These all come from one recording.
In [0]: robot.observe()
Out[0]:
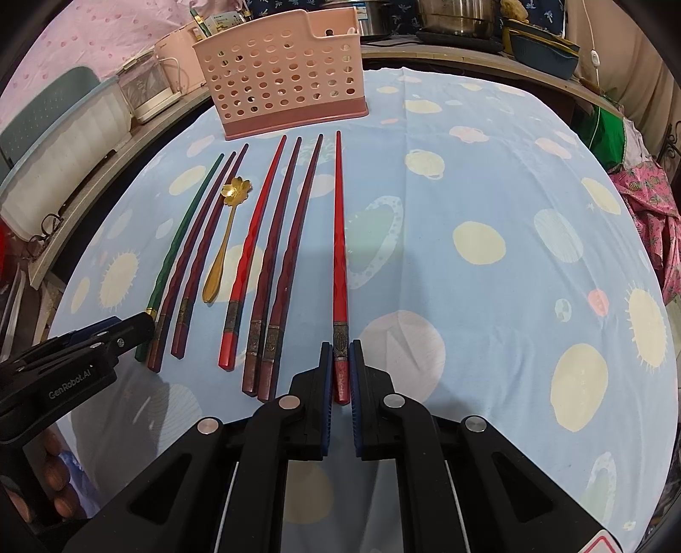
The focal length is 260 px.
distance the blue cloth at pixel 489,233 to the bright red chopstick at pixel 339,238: 9.6 cm.
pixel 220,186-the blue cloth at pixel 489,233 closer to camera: The blue cloth at pixel 489,233.
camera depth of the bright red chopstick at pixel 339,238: 16.3 cm.
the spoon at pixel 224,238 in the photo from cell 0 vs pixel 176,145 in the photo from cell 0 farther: Pixel 176,145 in the photo from cell 0.
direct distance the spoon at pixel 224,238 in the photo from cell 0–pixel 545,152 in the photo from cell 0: 32.3 cm.
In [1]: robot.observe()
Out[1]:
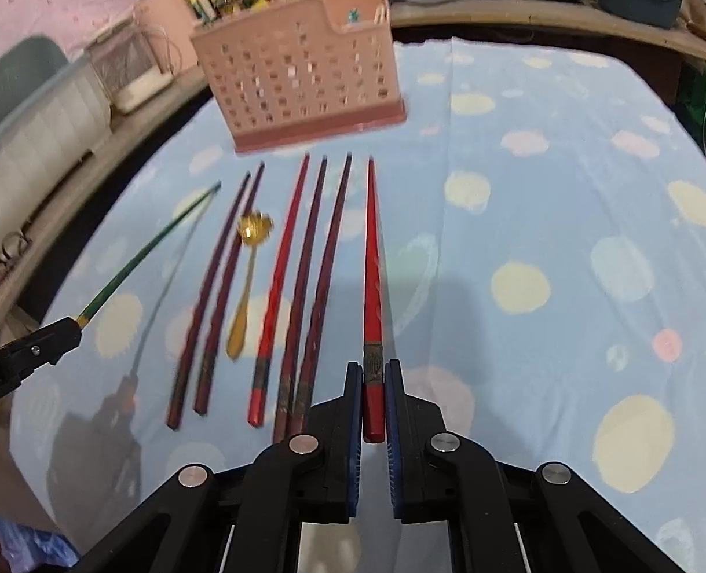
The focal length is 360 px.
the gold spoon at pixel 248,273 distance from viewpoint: 25.0 cm.
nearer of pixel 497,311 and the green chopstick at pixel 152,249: Pixel 497,311.
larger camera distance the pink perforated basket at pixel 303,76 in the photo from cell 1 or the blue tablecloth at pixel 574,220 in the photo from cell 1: The pink perforated basket.
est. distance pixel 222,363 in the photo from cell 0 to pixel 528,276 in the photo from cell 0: 18.1 cm.
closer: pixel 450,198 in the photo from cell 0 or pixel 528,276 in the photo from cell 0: Pixel 528,276 in the photo from cell 0.
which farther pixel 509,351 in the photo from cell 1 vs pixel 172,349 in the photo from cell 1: Pixel 172,349 in the photo from cell 1.
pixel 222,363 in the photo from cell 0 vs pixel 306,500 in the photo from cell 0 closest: Pixel 306,500 in the photo from cell 0.
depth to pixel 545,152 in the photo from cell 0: 19.1 cm.
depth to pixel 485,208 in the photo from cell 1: 22.6 cm.
